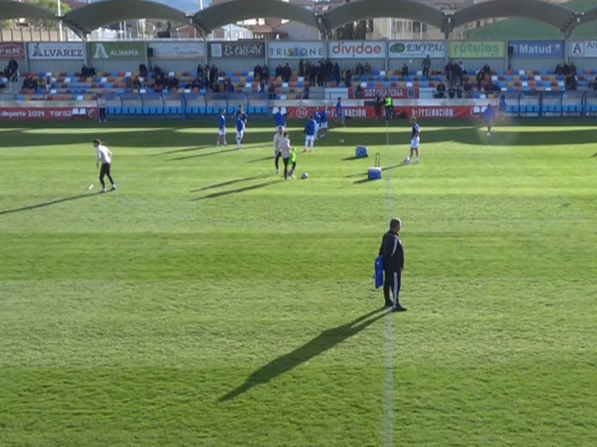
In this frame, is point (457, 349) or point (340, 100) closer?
point (457, 349)

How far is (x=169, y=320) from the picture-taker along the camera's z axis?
12398 mm

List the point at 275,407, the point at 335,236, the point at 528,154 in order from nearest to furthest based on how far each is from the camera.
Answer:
the point at 275,407 → the point at 335,236 → the point at 528,154

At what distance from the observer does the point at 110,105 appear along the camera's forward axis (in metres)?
51.4

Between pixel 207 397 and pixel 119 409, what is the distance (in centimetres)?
109

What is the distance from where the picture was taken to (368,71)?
53738mm

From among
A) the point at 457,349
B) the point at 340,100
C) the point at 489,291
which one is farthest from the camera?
the point at 340,100

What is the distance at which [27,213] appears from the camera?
67.6ft

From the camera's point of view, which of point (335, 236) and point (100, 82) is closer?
point (335, 236)

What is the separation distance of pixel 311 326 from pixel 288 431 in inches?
136

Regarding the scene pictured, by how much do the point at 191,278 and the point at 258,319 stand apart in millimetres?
2685

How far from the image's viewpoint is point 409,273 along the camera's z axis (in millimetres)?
14867

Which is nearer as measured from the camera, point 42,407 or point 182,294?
point 42,407

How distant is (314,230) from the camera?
18249 mm

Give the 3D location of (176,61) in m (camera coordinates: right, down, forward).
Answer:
(-8.84, -11.74, 55.71)

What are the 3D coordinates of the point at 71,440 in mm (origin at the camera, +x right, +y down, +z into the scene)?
(-2561, 2453, 8607)

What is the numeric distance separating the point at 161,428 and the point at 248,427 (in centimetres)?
101

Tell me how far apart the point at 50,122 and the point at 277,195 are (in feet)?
97.9

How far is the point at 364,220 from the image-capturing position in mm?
19331

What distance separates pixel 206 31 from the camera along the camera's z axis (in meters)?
56.0

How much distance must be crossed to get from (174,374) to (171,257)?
19.8 feet

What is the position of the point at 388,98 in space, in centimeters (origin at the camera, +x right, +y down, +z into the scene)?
(530, -736, 4524)

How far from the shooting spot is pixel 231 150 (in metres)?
33.8
